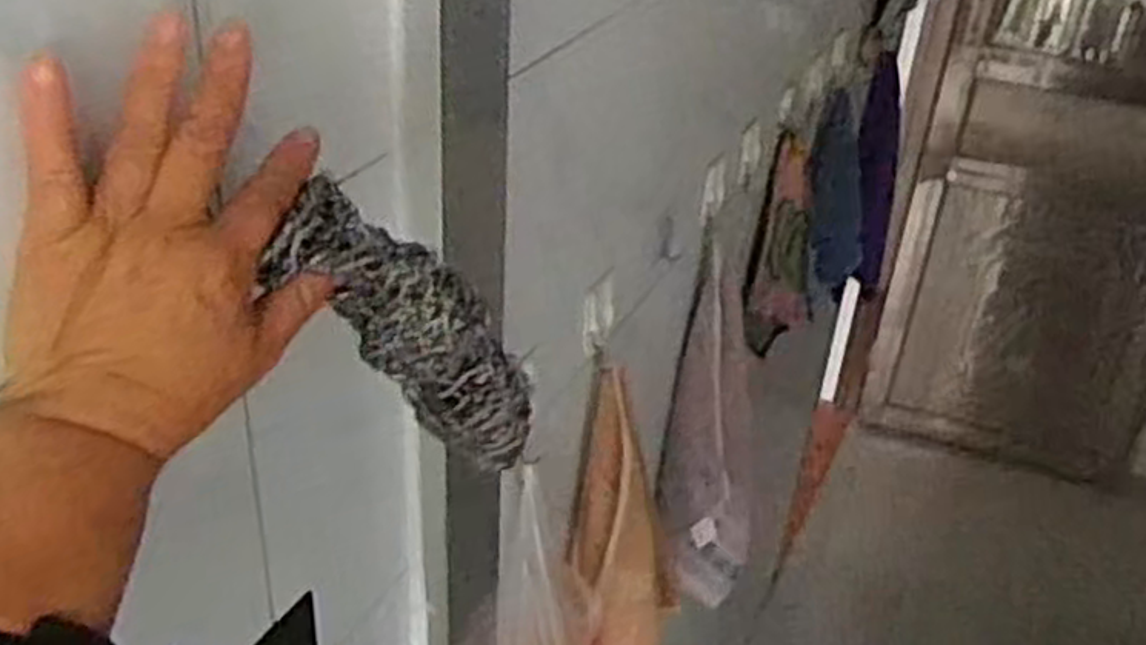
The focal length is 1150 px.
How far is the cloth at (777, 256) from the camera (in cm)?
150.9
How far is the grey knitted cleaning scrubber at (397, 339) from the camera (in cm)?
47.4
